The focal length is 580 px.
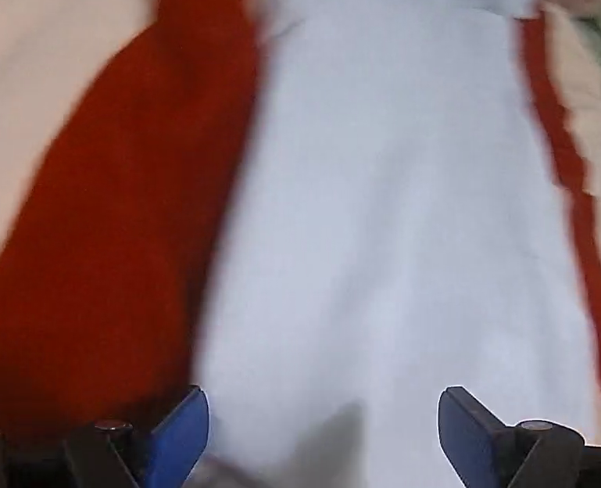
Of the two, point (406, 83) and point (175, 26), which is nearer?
point (175, 26)

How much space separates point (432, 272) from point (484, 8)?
340mm

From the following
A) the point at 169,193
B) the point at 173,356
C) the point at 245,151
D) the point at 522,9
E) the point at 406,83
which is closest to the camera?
the point at 173,356

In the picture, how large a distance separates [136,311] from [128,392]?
2.7 cm

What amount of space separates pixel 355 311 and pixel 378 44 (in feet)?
0.67

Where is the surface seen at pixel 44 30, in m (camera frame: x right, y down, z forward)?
(-0.108, -0.089, 0.215)

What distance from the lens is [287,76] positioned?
0.960 ft

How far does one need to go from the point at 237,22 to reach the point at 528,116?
0.863 ft

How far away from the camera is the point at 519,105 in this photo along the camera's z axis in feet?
1.40

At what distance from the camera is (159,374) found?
179 mm

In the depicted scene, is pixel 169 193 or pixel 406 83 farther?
pixel 406 83

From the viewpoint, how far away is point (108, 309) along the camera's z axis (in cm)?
17.8

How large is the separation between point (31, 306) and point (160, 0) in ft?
0.56

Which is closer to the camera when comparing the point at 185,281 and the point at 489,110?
the point at 185,281

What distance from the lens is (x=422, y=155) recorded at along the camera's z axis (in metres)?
0.32

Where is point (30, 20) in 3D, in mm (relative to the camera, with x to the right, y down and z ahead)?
(-114, -94, 213)

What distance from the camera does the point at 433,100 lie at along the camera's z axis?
14.21 inches

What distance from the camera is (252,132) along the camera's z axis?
0.26 meters

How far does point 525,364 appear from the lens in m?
0.27

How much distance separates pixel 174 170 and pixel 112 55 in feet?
0.20

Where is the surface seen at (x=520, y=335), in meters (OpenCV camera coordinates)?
(0.113, 0.047, 0.281)

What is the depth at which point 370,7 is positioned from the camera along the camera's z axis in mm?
384

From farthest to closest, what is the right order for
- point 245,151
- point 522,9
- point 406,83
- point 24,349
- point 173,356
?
point 522,9 > point 406,83 > point 245,151 > point 173,356 > point 24,349
